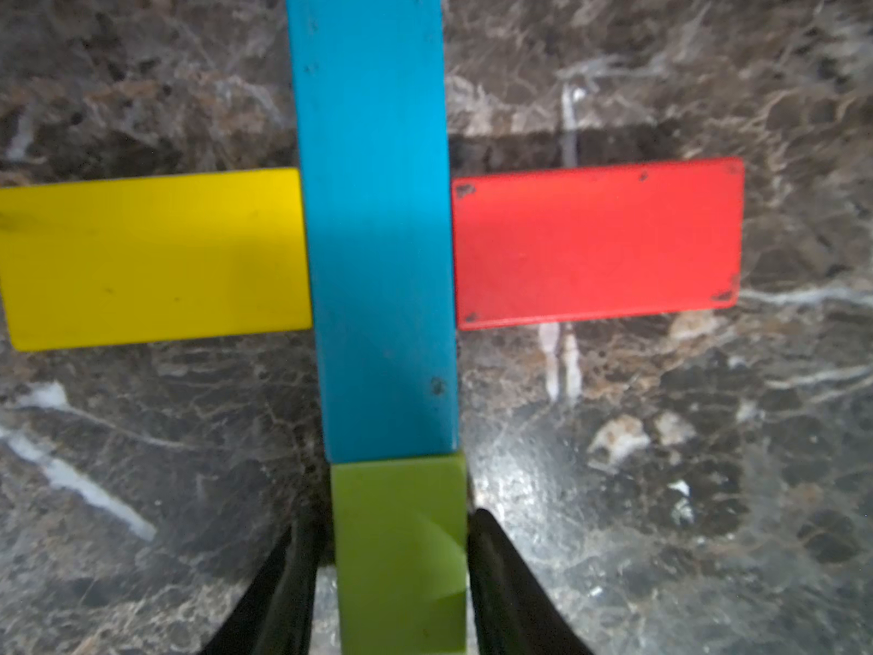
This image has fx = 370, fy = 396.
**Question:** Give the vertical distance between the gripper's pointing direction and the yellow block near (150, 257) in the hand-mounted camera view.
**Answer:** Up 0.065 m

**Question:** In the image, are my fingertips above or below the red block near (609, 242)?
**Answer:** Below

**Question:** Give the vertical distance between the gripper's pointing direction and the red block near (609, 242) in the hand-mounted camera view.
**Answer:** Up 0.067 m

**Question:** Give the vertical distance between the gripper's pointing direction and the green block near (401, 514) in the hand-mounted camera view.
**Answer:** Up 0.015 m

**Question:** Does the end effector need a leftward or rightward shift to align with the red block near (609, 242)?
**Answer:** Right

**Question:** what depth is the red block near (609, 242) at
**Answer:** ~0.075 m

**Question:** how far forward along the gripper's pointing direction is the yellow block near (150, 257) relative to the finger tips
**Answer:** ~0.007 m

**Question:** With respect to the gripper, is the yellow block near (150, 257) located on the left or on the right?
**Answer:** Left

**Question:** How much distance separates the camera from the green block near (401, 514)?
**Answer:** ~0.081 m

